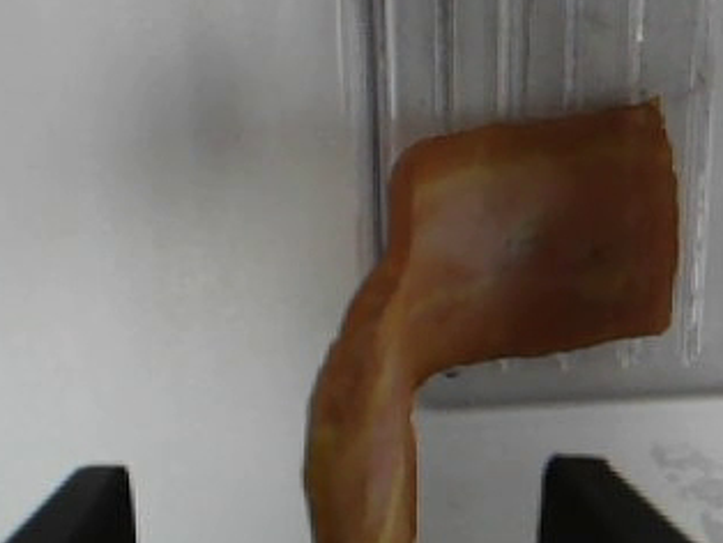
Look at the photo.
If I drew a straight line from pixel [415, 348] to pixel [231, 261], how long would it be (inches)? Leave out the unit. 1.4
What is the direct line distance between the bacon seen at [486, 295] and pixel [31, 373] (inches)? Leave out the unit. 3.3
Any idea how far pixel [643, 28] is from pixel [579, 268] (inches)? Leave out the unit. 1.7
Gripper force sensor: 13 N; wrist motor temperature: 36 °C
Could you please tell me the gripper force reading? 13 N
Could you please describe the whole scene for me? A reddish-brown strip that looks like bacon lies partly on a clear, ridged plastic tray and hangs over its edge onto a pale surface. The strip is bent, with a broad flat part on the tray and a narrower part running down to the bottom of the picture. Two dark gripper tips show at the lower left and lower right.
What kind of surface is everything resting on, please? A plain, pale grey or white surface
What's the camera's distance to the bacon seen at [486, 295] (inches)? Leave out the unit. 7.8
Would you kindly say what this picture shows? It shows a bent, reddish-brown strip resembling bacon draped over the edge of a clear ridged tray, seen from between two dark gripper tips.
